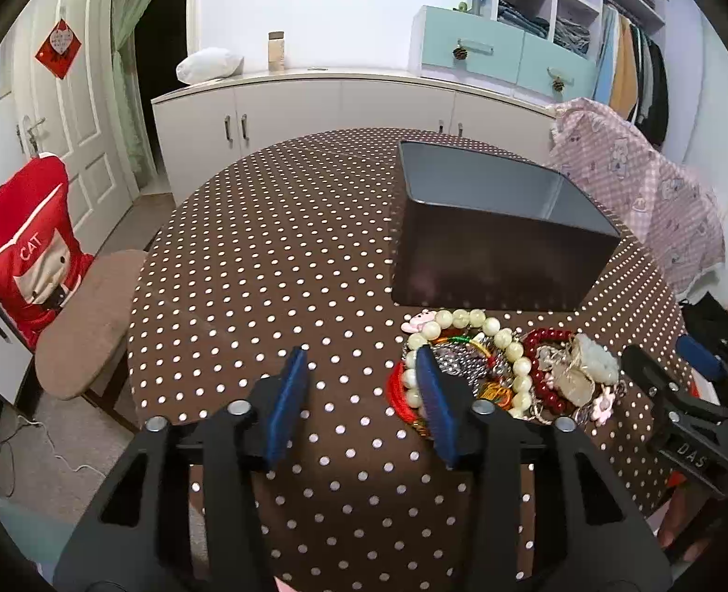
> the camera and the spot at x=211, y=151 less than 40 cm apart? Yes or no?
no
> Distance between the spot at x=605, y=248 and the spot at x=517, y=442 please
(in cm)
13.7 cm
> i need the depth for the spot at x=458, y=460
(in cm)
6.4 cm
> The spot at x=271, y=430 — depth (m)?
0.070 m
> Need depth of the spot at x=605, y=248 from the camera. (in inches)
4.9 in
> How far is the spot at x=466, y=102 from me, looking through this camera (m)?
0.746 m
